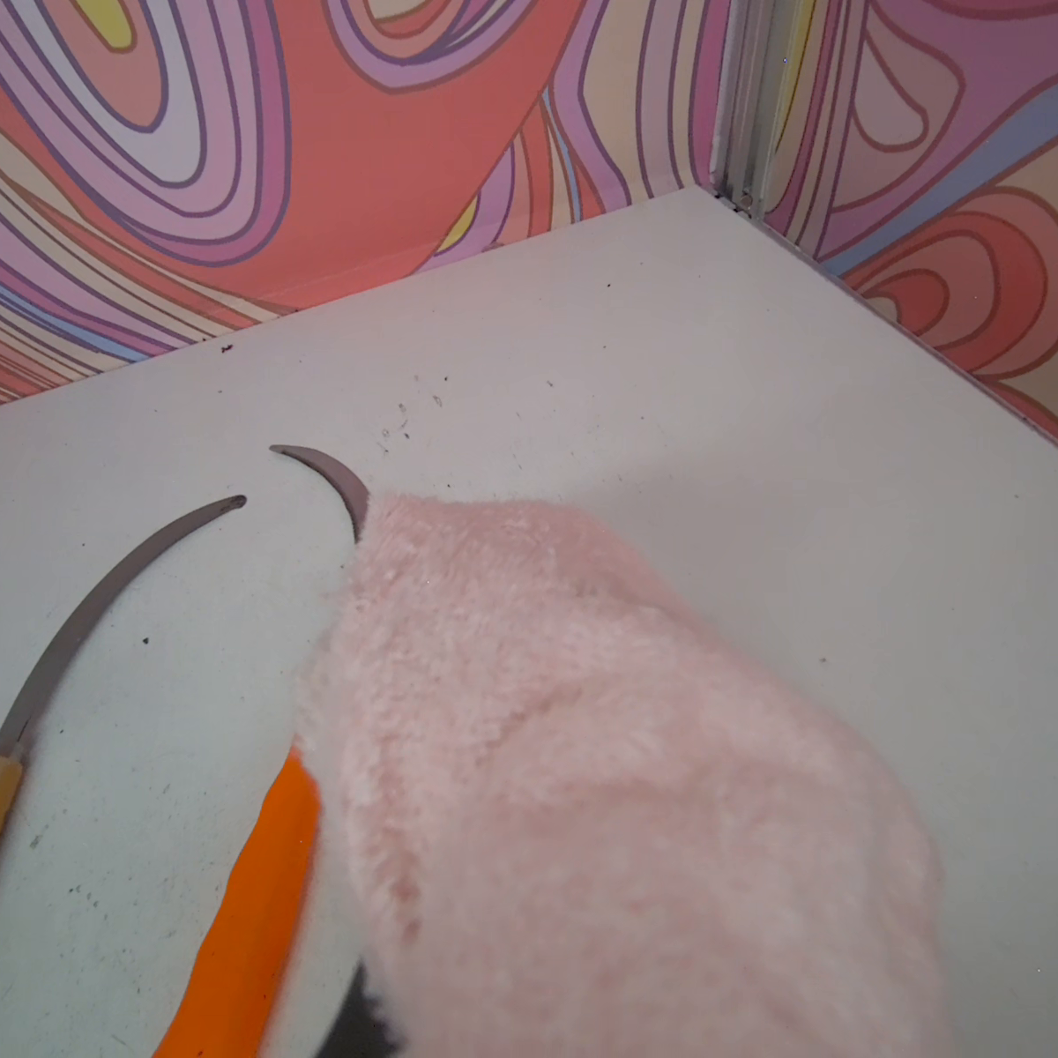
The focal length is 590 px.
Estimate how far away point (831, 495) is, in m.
0.30
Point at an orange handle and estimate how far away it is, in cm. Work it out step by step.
Position in the image: (237, 967)
Endpoints: (222, 902), (293, 932)
Span in the image = √((293 − 222)² + (932 − 902)²) = 77 px
Physical span ≈ 2.8 cm
Distance = focal length × physical span ÷ span in the image = 590 × 2.8 ÷ 77 = 21.5 cm
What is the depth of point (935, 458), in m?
0.30
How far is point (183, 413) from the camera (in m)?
0.43
